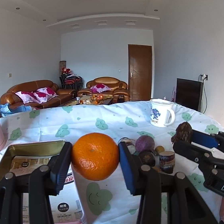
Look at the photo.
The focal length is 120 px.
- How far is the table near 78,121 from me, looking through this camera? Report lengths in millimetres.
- 441 mm
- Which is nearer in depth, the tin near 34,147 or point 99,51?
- the tin near 34,147
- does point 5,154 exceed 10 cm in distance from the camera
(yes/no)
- yes
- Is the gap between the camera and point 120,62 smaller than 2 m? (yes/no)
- no
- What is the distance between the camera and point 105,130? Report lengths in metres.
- 0.425 m
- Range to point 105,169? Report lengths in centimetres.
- 9.4 cm
